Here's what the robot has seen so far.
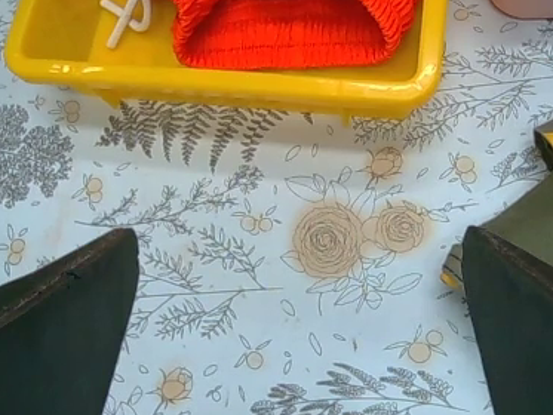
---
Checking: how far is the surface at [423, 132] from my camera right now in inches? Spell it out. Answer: thirteen inches
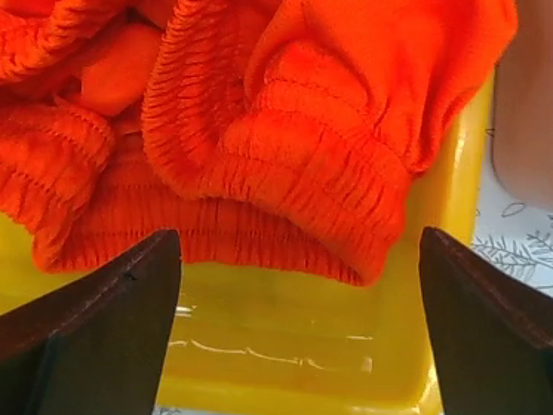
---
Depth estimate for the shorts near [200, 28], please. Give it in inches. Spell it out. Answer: seven inches
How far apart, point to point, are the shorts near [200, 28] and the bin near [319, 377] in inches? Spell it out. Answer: five inches
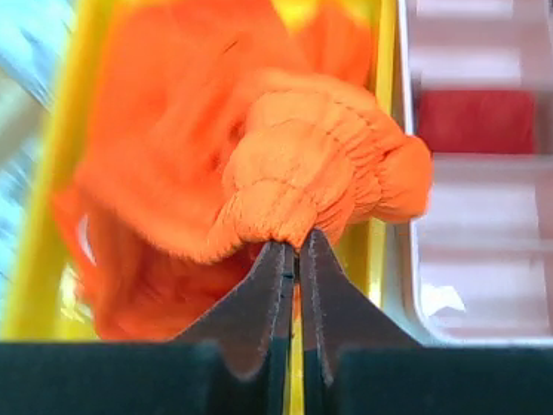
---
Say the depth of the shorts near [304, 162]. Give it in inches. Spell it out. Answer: six inches
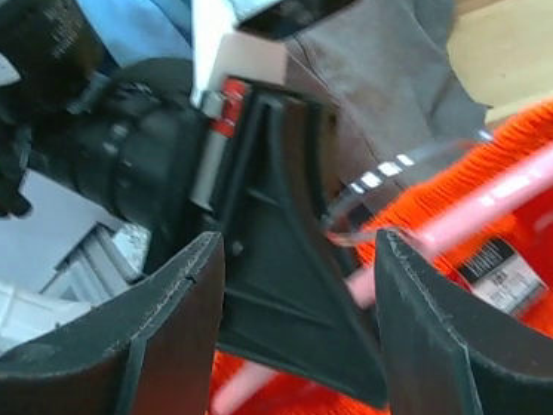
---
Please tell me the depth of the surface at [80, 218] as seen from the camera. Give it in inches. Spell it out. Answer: thirty-five inches
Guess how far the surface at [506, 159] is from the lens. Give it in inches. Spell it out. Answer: nine inches
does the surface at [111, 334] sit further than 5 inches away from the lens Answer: no
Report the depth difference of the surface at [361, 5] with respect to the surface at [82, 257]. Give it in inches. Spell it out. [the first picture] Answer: nine inches
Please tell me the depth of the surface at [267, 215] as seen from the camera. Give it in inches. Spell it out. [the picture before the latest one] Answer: six inches
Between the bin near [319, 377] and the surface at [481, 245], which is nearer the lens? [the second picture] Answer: the bin near [319, 377]
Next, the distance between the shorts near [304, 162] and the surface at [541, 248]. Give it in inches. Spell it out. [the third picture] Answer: twelve inches
